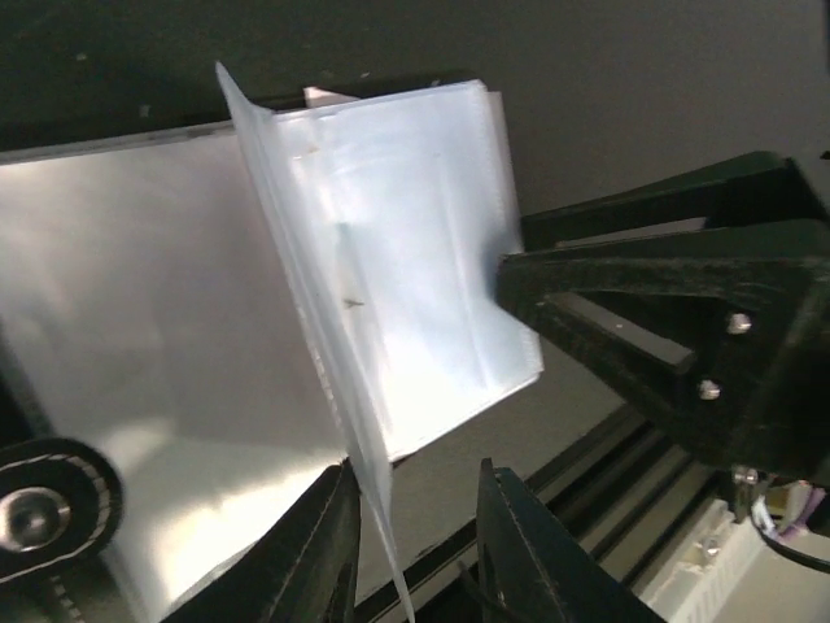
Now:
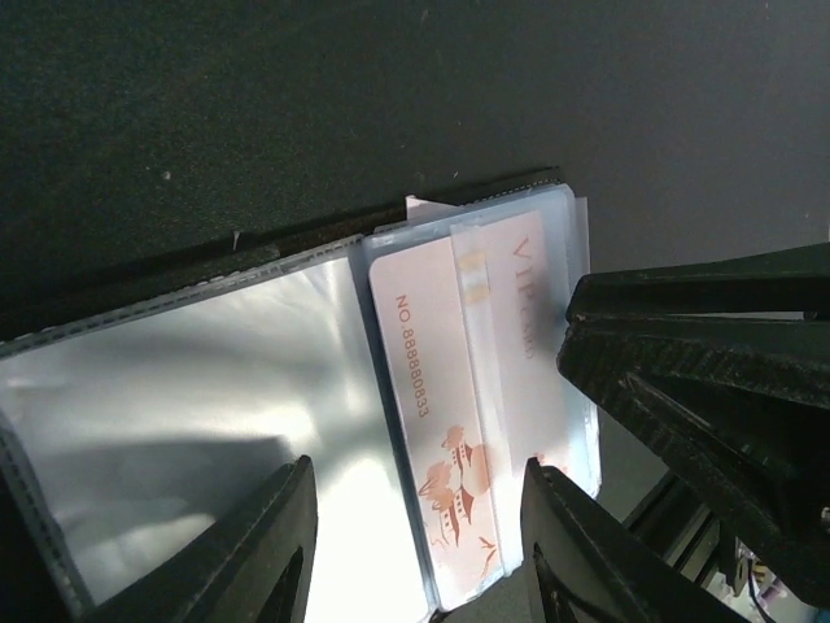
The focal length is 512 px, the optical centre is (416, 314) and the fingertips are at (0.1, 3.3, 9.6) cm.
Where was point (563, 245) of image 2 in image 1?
[478, 138]
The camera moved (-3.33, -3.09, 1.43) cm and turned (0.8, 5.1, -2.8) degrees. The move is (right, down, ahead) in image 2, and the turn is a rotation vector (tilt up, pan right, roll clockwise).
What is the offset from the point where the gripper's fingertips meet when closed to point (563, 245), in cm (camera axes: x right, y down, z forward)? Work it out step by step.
Match in image 1: (478, 138)
Lens distortion: small
Corrected for the turn = (478, 138) rotated by (-0.8, -5.1, 2.8) degrees = (440, 149)
Parallax in x = 440 - 563 = -123 px
Pixels from centre = 440 - 416 = 24 px
Depth = (focal length * move right - pixels from centre * move ahead) / parallax = (512 * (-3.33) - 24 * 1.43) / (-123) = (-1704.96 - 34.32) / (-123) = -1739.28 / (-123) = 14.1 cm
Right of the camera = (x - centre x) * depth / focal length = (563 - 416) * 14.1 / 512 = 4.0 cm
Down from the camera = (y - centre y) * depth / focal length = (245 - 314) * 14.1 / 512 = -1.9 cm
Offset = (right, down, depth) - fingertips = (4.0, -1.9, 14.1) - (0.1, 3.3, 9.6) = (3.9, -5.2, 4.5) cm
Between the fingers? no
